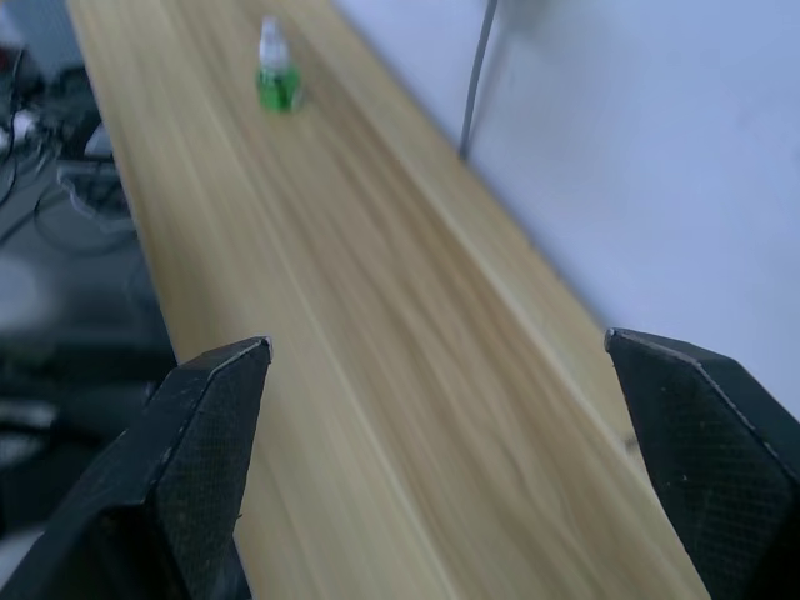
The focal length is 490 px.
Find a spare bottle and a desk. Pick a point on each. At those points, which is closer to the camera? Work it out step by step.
Spare bottle: at (276, 76), depth ≈ 50.5 cm
Desk: at (413, 413), depth ≈ 35.9 cm
Compare the depths: 35.9 < 50.5
Closer: desk
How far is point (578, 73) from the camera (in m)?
0.31
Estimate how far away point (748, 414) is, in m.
0.06
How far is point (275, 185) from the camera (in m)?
0.48
